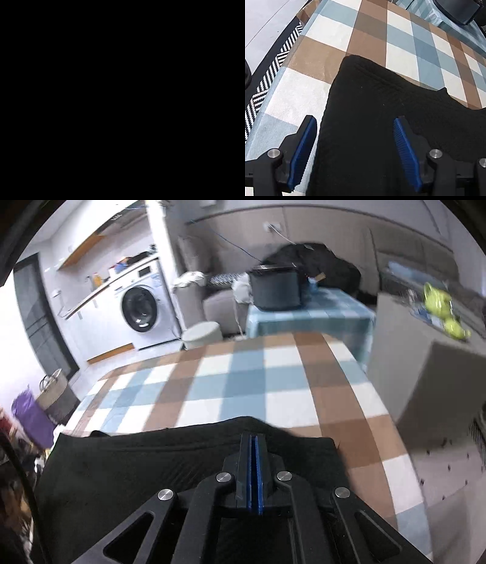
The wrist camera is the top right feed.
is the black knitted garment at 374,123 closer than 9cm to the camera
no
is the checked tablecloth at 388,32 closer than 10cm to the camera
no
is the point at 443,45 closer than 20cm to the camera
no
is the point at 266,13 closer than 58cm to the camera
no
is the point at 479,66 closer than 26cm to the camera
no
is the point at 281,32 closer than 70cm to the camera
no
